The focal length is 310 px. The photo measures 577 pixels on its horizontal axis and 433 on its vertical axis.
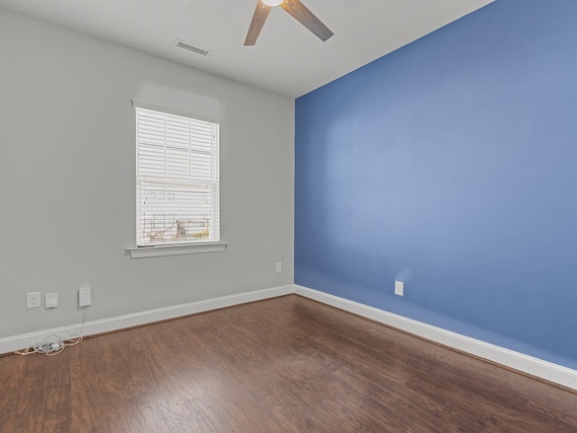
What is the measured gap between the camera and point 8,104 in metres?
2.34

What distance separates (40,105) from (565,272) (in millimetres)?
3985

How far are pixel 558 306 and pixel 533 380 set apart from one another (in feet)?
1.67

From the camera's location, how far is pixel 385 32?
2633 mm

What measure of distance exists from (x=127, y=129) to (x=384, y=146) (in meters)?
2.46

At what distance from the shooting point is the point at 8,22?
2.33 metres

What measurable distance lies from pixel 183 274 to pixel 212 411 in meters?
1.75

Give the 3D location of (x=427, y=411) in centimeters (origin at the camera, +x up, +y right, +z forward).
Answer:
(-107, 76, 168)

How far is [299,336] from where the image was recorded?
2.72m

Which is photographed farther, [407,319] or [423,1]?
[407,319]

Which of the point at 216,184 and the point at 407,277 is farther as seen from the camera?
the point at 216,184

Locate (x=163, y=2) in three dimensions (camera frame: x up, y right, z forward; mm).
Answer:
(1572, -916, 2259)

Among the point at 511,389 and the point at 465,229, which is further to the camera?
the point at 465,229

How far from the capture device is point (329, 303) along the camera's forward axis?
362 cm

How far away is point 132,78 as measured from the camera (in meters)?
2.86

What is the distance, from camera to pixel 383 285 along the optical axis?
305 centimetres

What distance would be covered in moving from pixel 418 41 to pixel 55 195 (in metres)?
3.37

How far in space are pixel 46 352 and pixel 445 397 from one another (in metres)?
2.81

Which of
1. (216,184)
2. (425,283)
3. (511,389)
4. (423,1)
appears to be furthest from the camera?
(216,184)

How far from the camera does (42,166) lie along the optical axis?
2.46 metres

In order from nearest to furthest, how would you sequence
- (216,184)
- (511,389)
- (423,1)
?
(511,389) < (423,1) < (216,184)

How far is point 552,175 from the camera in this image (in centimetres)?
202

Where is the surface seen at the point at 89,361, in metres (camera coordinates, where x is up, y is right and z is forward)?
(-1.04, -1.43, 2.21)
